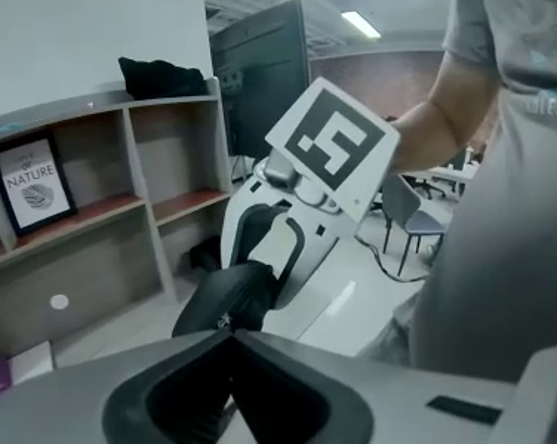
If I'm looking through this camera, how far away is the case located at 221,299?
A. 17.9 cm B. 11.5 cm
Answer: A.
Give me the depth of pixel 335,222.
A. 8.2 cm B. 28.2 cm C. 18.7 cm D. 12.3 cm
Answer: C.
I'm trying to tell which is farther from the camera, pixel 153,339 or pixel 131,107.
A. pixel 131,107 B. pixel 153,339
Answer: B.
